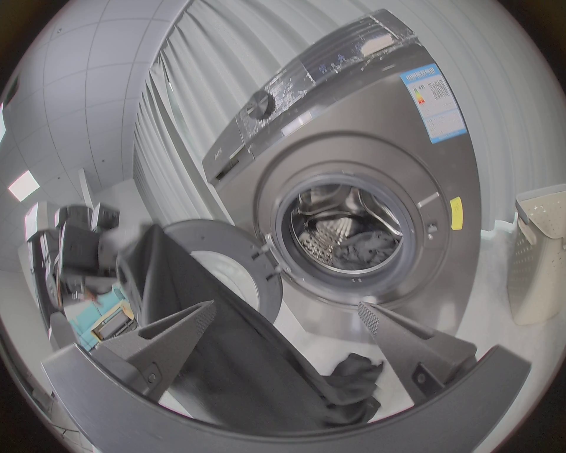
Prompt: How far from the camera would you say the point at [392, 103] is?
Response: about 6.0 in

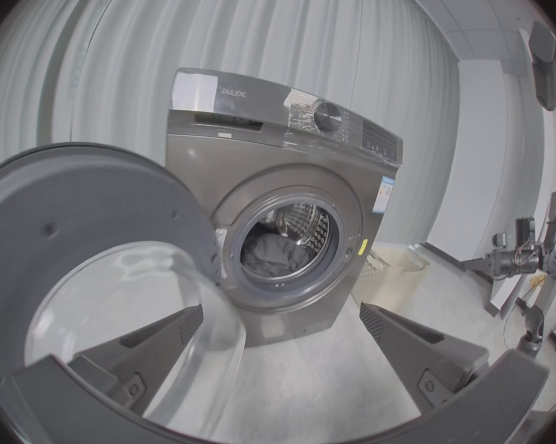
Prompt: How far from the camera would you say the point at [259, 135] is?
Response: about 11.0 in

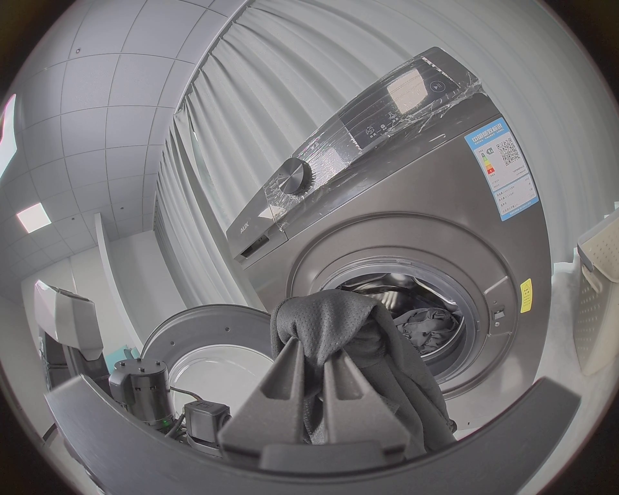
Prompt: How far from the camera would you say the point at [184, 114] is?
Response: about 48.9 in

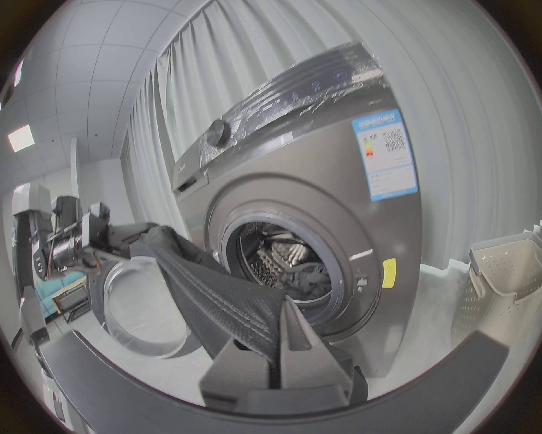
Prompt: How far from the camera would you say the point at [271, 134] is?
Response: about 8.5 in

